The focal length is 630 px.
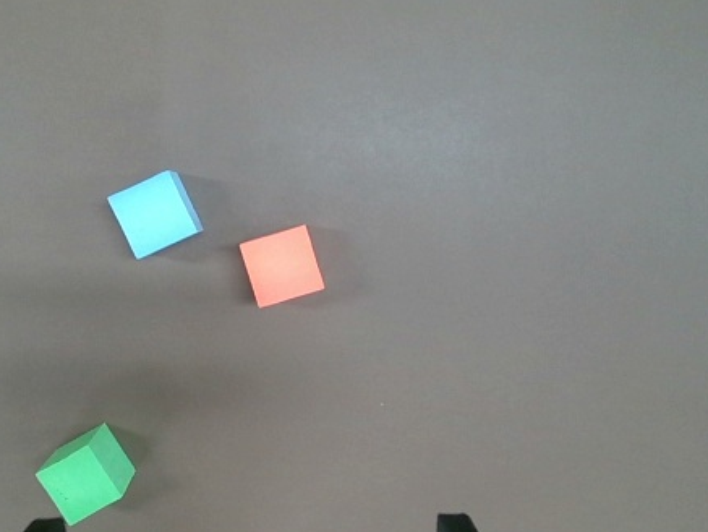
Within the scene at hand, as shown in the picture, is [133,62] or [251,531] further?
[251,531]

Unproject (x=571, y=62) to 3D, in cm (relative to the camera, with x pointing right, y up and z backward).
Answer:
(20.5, 19.3, -62.7)

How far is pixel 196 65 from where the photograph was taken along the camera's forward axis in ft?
1.930

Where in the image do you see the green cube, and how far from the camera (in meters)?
[86,474], 0.557 meters

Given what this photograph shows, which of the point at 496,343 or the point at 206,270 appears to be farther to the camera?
the point at 496,343

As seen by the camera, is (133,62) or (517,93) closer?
(133,62)

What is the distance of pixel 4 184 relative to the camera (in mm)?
579

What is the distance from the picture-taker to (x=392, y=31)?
60.5 cm

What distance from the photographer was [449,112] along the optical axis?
0.619 meters

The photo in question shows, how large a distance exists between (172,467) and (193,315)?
16.3 cm

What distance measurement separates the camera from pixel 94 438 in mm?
577

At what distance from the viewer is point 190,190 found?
1.967 ft

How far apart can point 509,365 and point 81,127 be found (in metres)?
0.484

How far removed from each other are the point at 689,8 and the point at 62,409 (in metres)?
0.724

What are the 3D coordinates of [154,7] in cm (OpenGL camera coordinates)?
(-18.6, 24.1, -57.9)

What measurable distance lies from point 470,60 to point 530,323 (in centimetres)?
26.4

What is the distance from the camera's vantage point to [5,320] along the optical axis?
1.940 ft

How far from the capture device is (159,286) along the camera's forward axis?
1.985 ft
